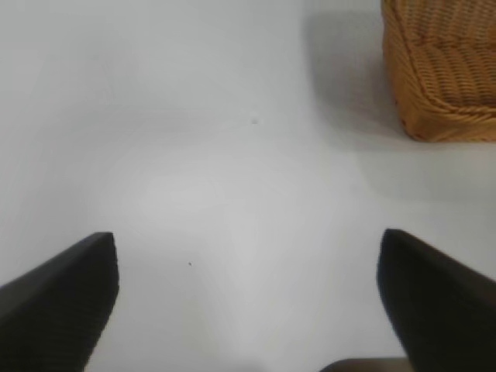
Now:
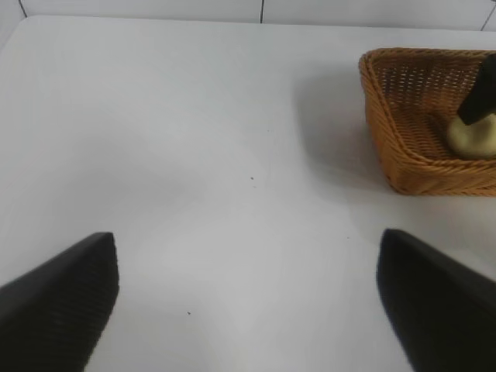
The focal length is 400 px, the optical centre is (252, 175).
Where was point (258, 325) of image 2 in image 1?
[259, 279]
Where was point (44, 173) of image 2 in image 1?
[27, 113]
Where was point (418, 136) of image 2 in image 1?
[440, 74]
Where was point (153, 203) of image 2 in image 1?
[147, 148]
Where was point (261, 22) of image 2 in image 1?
out of view
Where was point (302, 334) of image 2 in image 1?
[304, 289]
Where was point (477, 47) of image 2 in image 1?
out of view
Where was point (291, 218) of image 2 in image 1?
[295, 166]
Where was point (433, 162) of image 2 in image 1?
[457, 109]
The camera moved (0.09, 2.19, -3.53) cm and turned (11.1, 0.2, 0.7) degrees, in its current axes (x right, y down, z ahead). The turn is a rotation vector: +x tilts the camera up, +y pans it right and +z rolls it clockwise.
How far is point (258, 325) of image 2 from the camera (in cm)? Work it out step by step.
In image 1: (259, 279)
Lens distortion: small
Corrected for the turn = (259, 279) rotated by (-11.1, -0.2, -0.7) degrees = (260, 367)
Parallax in y = 367 − 325 = 42 px
Pixels from centre = 367 − 175 = 192 px
Depth = (focal length × move down − pixels from centre × move ahead) / parallax = (400 × 2.19 − 192 × (-3.53)) / 42 = (876 − (-677.76)) / 42 = 1553.76 / 42 = 37.0 cm
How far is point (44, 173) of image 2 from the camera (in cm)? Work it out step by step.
In image 1: (27, 113)
Lens distortion: small
Corrected for the turn = (27, 113) rotated by (-11.1, -0.2, -0.7) degrees = (27, 194)
Parallax in y = 194 − 173 = 21 px
Pixels from centre = 194 − 175 = 19 px
Depth = (focal length × move down − pixels from centre × move ahead) / parallax = (400 × 2.19 − 19 × (-3.53)) / 21 = (876 − (-67.07)) / 21 = 943.07 / 21 = 44.9 cm
